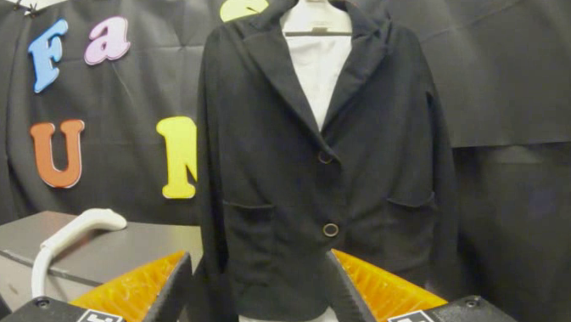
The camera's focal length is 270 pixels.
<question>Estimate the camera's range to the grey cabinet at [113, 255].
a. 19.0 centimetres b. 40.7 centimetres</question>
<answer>b</answer>
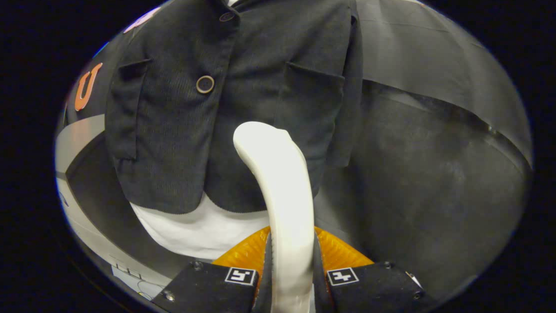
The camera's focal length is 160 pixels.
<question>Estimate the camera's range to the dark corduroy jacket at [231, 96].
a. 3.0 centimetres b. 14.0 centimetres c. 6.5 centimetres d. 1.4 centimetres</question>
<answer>b</answer>
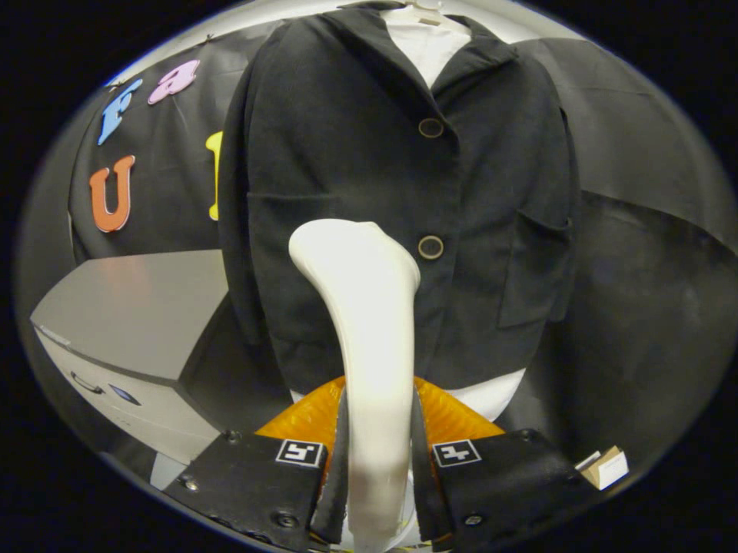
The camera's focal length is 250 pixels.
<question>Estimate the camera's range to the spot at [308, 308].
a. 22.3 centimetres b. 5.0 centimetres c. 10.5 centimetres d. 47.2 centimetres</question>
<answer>a</answer>
